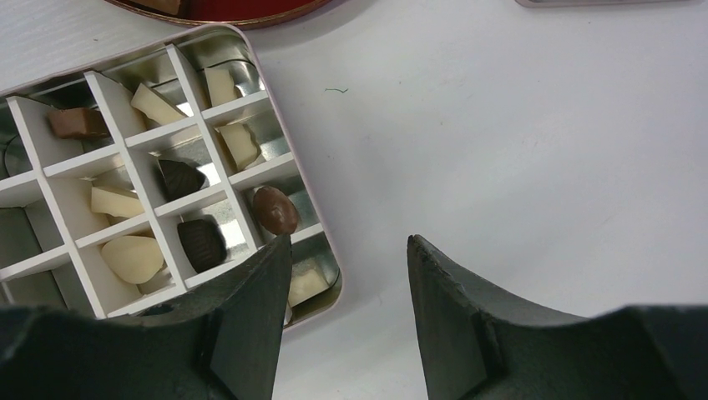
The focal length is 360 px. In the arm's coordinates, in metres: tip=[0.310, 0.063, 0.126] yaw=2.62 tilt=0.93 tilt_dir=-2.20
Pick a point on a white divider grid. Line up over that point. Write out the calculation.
White divider grid: at (63, 164)
Going straight down, the gripper lands at: (334, 234)
Gap right in the image ≈ -0.150 m
Gap up in the image ≈ 0.040 m
Image right, in the arm's axes = (cos(yaw), sin(yaw)) = (cos(2.62), sin(2.62)) = (-0.867, 0.498)
Image up, in the arm's axes = (-sin(yaw), cos(yaw)) = (-0.498, -0.867)
Move = gap right × image right + gap up × image up = -0.150 × (-0.867, 0.498) + 0.040 × (-0.498, -0.867) = (0.110, -0.109) m
Goal = tip + move = (0.310, 0.063) + (0.110, -0.109) = (0.420, -0.046) m
Length of the move = √(0.110² + (-0.109)²) = 0.155 m
Lined up before moving (within 0.02 m)? 0.155 ≥ 0.02, so no
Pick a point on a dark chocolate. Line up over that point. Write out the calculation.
Dark chocolate: at (199, 237)
Going straight down, the gripper lands at: (334, 234)
Gap right in the image ≈ -0.082 m
Gap up in the image ≈ -0.002 m
Image right, in the arm's axes = (cos(yaw), sin(yaw)) = (cos(2.62), sin(2.62)) = (-0.867, 0.498)
Image up, in the arm's axes = (-sin(yaw), cos(yaw)) = (-0.498, -0.867)
Move = gap right × image right + gap up × image up = -0.082 × (-0.867, 0.498) + (-0.002) × (-0.498, -0.867) = (0.072, -0.039) m
Goal = tip + move = (0.310, 0.063) + (0.072, -0.039) = (0.382, 0.024) m
Length of the move = √(0.072² + (-0.039)²) = 0.082 m
Lined up before moving (within 0.02 m)? 0.082 ≥ 0.02, so no
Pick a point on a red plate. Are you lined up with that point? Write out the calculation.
Red plate: at (274, 16)
Going straight down, the gripper lands at: (334, 234)
Gap right in the image ≈ -0.038 m
Gap up in the image ≈ 0.148 m
Image right, in the arm's axes = (cos(yaw), sin(yaw)) = (cos(2.62), sin(2.62)) = (-0.867, 0.498)
Image up, in the arm's axes = (-sin(yaw), cos(yaw)) = (-0.498, -0.867)
Move = gap right × image right + gap up × image up = -0.038 × (-0.867, 0.498) + 0.148 × (-0.498, -0.867) = (-0.041, -0.147) m
Goal = tip + move = (0.310, 0.063) + (-0.041, -0.147) = (0.269, -0.084) m
Length of the move = √((-0.041)² + (-0.147)²) = 0.153 m
Lined up (within 0.02 m)? 0.153 ≥ 0.02, so no
